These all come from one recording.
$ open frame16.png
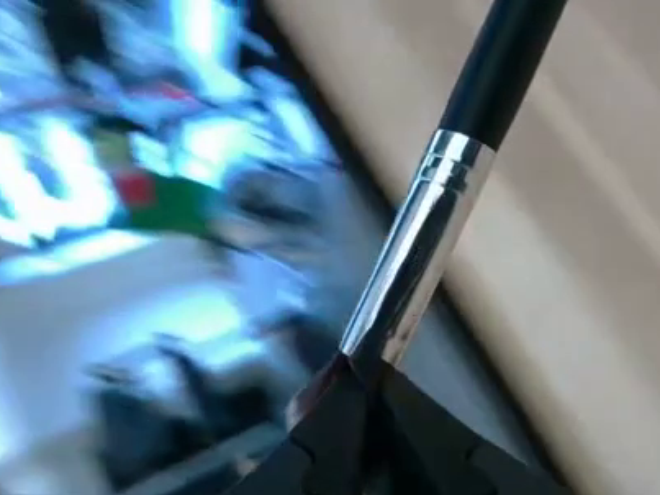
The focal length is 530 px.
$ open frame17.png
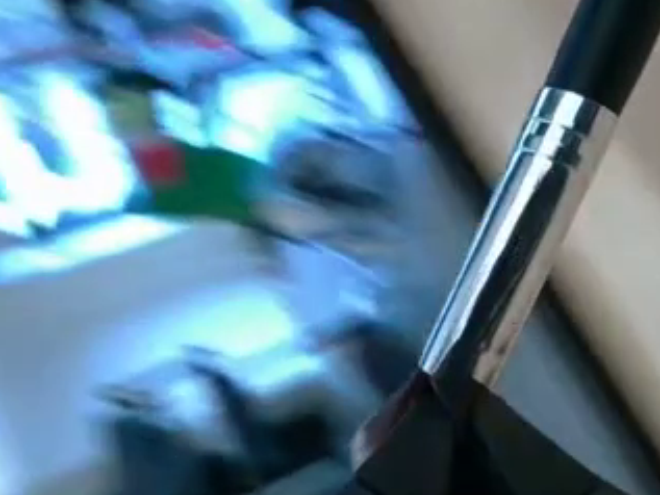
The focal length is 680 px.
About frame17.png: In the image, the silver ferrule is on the right.
